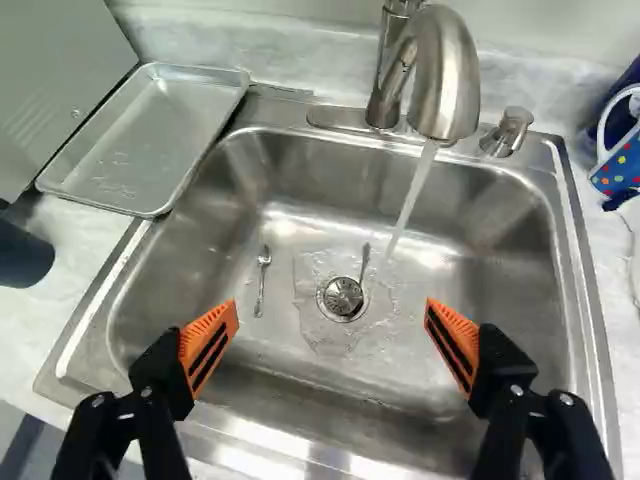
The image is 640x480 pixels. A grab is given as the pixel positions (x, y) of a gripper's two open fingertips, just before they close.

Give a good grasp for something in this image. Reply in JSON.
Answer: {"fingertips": [[488, 120], [526, 140]]}

